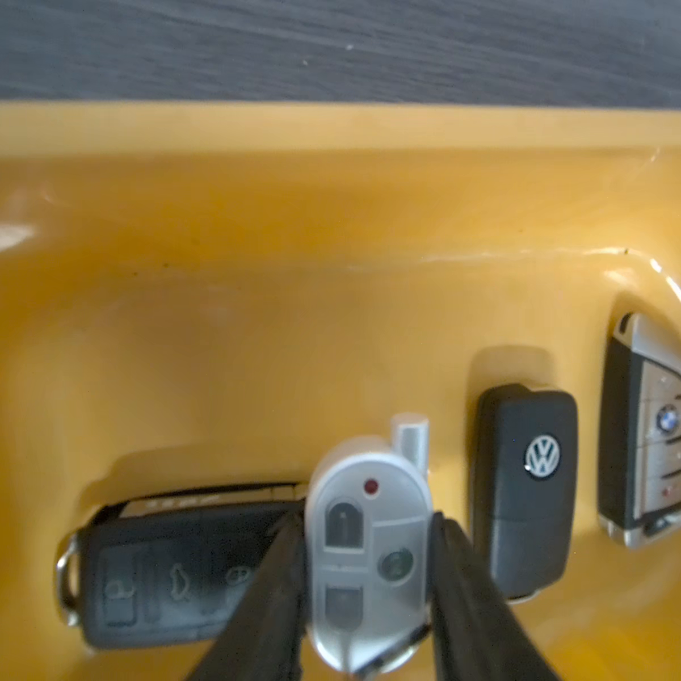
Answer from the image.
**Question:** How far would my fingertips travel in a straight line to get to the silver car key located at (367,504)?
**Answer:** approx. 1.9 centimetres

